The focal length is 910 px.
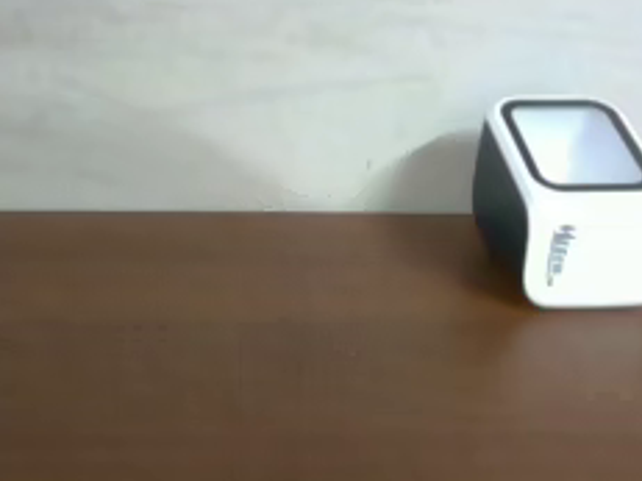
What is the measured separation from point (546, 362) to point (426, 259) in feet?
0.41

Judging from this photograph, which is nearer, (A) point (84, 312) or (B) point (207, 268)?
(A) point (84, 312)

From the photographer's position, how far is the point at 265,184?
63.2 centimetres

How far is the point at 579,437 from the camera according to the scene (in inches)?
16.62

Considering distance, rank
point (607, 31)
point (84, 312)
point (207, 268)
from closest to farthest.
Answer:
point (84, 312)
point (207, 268)
point (607, 31)

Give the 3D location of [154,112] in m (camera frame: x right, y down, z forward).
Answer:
(-0.112, -0.084, 0.600)

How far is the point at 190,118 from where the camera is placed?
0.60 m

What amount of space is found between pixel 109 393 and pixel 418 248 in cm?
25.1

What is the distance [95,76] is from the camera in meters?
0.58

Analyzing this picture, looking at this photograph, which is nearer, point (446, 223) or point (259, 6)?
point (259, 6)

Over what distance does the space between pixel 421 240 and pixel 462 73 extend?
0.11 m

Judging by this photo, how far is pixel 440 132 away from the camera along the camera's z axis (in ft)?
2.09

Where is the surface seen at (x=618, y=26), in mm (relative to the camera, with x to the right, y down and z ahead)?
(187, -135, 626)

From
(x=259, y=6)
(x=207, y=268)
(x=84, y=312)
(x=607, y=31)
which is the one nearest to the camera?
(x=84, y=312)

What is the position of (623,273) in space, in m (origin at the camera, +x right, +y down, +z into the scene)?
(0.167, 0.020, 0.534)

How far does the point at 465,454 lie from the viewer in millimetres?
402

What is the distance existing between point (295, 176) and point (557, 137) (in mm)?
170

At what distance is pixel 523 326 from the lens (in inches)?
20.16

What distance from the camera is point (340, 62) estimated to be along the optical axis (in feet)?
1.99

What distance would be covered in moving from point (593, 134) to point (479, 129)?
3.36 inches

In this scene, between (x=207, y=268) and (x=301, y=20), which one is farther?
(x=301, y=20)

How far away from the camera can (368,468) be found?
386 mm

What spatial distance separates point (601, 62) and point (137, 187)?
0.32m
